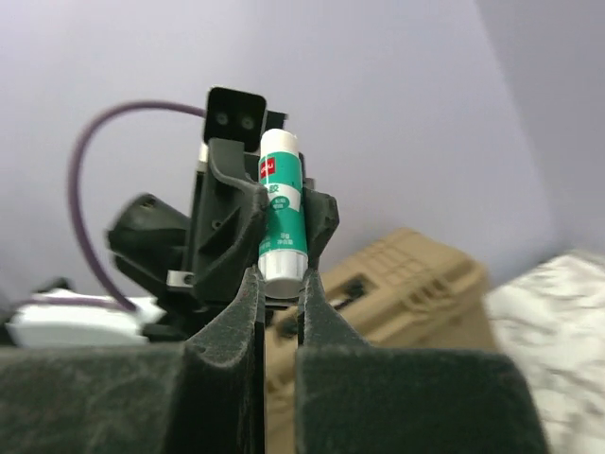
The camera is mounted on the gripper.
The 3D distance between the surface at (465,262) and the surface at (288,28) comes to 48.2cm.
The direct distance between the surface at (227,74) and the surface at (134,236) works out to 46.0cm.
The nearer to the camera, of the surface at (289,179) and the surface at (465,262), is the surface at (289,179).
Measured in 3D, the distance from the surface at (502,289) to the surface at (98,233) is 79.8cm.
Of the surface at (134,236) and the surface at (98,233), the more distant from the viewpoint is the surface at (98,233).
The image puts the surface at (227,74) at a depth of 64.6cm.
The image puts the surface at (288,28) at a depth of 63.5cm.
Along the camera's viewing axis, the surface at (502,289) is 73.8cm out.
